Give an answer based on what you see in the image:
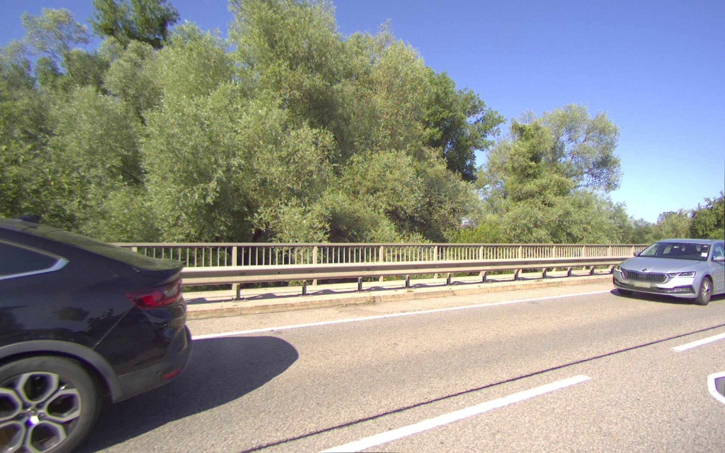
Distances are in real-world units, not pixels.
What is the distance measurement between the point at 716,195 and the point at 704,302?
31824 millimetres

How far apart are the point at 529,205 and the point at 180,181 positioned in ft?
71.3

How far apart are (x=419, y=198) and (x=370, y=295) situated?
13.2m

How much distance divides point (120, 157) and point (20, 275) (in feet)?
44.0

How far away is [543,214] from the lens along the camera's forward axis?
25.0m

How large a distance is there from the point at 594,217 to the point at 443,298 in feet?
77.0

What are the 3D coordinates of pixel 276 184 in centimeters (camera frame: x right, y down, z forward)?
(-276, -134, 1163)

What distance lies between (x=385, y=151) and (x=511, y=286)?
429 inches

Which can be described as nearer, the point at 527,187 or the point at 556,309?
the point at 556,309

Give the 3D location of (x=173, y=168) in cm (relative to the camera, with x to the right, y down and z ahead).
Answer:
(-525, -160, 1018)

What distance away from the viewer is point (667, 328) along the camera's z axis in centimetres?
611

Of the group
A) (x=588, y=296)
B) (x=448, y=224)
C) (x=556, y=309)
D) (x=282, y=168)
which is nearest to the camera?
(x=556, y=309)

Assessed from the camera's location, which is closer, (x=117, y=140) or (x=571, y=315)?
(x=571, y=315)

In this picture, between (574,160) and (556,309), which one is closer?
(556,309)

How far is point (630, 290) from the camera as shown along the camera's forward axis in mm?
9515

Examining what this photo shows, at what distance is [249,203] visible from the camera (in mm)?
14289

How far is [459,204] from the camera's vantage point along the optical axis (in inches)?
947

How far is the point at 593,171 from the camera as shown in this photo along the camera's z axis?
1346 inches

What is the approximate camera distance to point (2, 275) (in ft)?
7.93

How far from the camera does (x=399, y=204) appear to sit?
17.1 meters

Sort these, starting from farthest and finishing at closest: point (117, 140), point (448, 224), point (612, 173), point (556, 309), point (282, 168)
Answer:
1. point (612, 173)
2. point (448, 224)
3. point (117, 140)
4. point (282, 168)
5. point (556, 309)

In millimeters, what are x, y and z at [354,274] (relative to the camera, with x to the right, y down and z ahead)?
(-230, 932, 7945)

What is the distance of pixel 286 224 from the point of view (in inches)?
420
